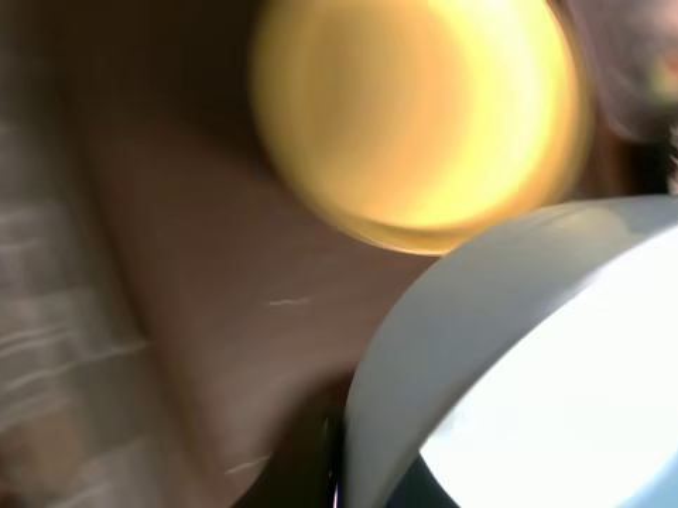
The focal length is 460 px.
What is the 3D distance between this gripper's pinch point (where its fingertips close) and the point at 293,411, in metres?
0.18

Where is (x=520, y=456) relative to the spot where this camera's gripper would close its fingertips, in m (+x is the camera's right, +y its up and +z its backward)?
(0.046, -0.017, -0.018)

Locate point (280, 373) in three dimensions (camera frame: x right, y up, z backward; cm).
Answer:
(-3.4, -6.9, -26.6)

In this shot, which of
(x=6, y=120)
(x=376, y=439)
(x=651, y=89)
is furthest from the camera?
(x=651, y=89)

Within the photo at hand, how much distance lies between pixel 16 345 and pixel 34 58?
0.15m

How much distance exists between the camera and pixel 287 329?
26.7cm

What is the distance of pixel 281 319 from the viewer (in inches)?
10.46

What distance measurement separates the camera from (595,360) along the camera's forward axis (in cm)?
11.0

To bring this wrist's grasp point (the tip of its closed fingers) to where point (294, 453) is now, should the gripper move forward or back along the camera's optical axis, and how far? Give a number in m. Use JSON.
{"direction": "back", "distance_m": 0.029}

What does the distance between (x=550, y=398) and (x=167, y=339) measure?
8.01 inches

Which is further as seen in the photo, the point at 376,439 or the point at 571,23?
the point at 571,23

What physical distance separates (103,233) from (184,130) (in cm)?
7.1

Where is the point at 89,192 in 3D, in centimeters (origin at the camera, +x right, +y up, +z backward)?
(-13.2, 3.2, -24.2)

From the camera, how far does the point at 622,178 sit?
0.30 m

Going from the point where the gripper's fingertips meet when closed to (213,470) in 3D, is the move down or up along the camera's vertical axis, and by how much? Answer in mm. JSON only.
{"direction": "down", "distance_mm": 89}

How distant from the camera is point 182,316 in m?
0.26

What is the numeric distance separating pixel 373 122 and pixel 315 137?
3.6 cm

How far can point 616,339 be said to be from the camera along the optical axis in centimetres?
10.9

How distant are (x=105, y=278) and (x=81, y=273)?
0.01m

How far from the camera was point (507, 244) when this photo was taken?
85 millimetres

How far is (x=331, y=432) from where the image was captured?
0.08m

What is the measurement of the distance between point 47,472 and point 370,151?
0.816 feet

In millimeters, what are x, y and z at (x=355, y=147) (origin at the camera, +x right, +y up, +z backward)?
(10, 63, -271)

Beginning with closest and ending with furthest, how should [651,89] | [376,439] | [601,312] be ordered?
[376,439] < [601,312] < [651,89]

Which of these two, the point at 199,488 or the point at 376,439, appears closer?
the point at 376,439

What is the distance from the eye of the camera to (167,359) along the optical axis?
9.88 inches

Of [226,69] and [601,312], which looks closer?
[601,312]
